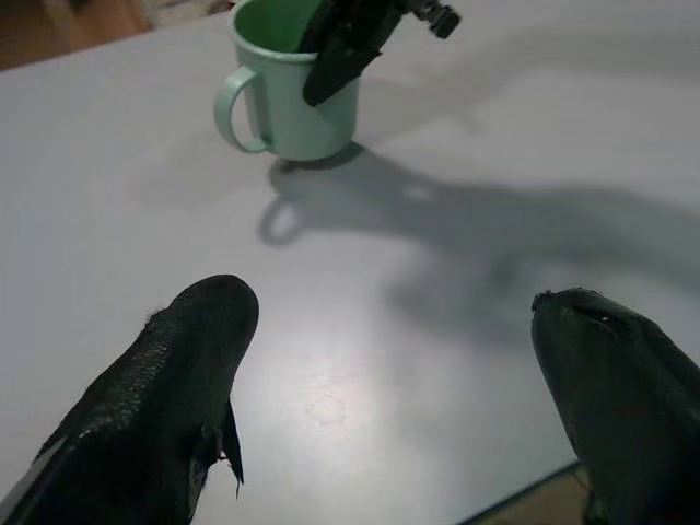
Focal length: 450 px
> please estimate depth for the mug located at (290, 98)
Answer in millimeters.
269
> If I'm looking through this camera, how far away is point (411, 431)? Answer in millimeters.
217
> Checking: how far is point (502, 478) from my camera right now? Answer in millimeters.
203
